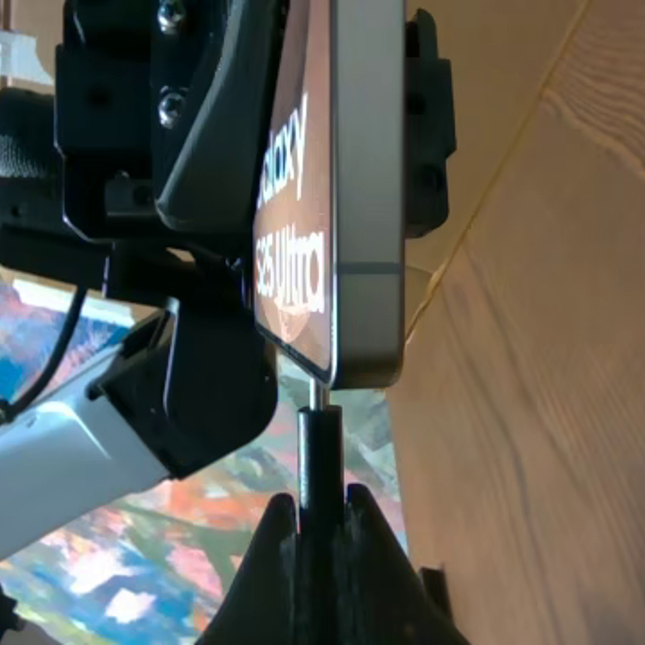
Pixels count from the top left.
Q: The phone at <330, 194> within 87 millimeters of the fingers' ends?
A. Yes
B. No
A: A
